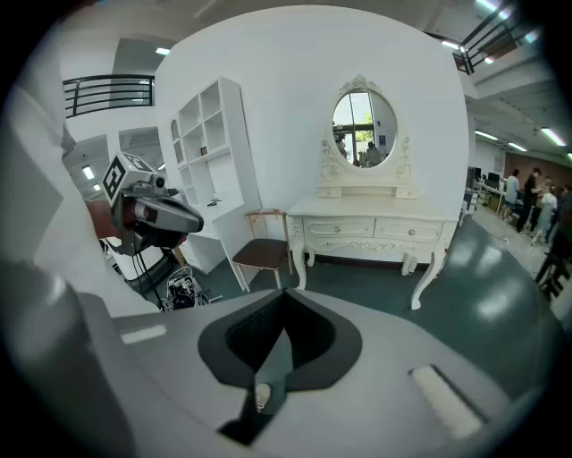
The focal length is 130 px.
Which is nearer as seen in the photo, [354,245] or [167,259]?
[354,245]

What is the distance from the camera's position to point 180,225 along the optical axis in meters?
0.153

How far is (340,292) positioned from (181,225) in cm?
122.7

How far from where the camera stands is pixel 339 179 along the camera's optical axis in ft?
3.238

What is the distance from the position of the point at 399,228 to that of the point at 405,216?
0.070 m

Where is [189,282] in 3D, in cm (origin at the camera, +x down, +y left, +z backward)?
(56.0, 97.3, -112.9)

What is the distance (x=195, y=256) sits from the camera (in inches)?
54.25

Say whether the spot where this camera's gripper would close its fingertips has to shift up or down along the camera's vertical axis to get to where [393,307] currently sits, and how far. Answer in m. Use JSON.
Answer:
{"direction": "down", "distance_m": 0.582}

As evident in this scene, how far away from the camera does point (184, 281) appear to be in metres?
1.214

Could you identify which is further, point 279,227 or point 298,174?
point 279,227

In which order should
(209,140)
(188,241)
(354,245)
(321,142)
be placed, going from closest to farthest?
(354,245) → (321,142) → (209,140) → (188,241)

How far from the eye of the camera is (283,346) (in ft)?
2.548

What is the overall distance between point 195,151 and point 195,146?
6.8cm

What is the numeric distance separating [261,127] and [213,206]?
935mm

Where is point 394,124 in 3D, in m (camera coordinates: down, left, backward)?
(-0.725, -0.768, -0.669)

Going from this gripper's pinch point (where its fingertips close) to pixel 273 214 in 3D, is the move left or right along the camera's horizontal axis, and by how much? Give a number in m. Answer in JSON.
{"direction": "left", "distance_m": 0.104}

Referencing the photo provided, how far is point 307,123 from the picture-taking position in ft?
2.983

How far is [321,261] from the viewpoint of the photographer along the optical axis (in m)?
1.410

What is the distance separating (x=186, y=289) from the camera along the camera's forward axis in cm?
108.3

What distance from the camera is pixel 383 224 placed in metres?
0.634

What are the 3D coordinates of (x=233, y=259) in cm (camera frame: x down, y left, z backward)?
(27.5, 43.7, -105.0)

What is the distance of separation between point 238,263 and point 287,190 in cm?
78.1

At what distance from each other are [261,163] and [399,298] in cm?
174.1

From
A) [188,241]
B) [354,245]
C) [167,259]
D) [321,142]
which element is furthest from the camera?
[167,259]

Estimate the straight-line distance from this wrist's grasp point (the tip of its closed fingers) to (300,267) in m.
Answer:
0.938

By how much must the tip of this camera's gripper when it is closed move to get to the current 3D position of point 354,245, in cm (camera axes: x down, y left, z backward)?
(6.0, -40.5, -63.7)

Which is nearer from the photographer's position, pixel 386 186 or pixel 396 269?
pixel 386 186
